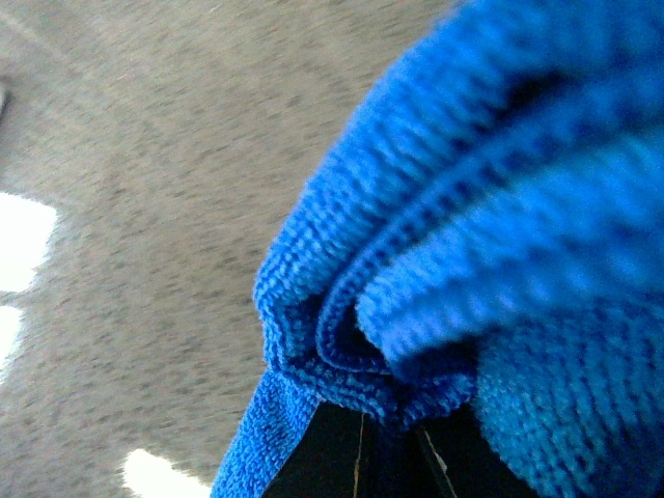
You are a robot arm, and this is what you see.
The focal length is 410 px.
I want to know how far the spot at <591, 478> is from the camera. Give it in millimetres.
62 millimeters
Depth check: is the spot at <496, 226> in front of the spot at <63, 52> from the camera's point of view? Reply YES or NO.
YES
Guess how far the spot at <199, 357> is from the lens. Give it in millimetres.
156 millimeters
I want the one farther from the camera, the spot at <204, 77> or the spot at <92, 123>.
The spot at <92, 123>
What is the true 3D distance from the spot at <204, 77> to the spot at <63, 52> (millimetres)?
125 millimeters
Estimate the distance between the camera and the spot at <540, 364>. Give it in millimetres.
64 millimeters
